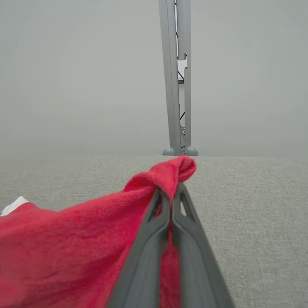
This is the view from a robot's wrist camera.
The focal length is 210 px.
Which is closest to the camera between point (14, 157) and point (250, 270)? Point (250, 270) is closer.
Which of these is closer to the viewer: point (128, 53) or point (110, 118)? Point (128, 53) is in front.
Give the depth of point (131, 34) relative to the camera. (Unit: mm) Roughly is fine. Around 548 mm.
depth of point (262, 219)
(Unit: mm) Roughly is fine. 212 mm from the camera.
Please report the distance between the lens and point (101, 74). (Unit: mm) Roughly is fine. 610 mm.
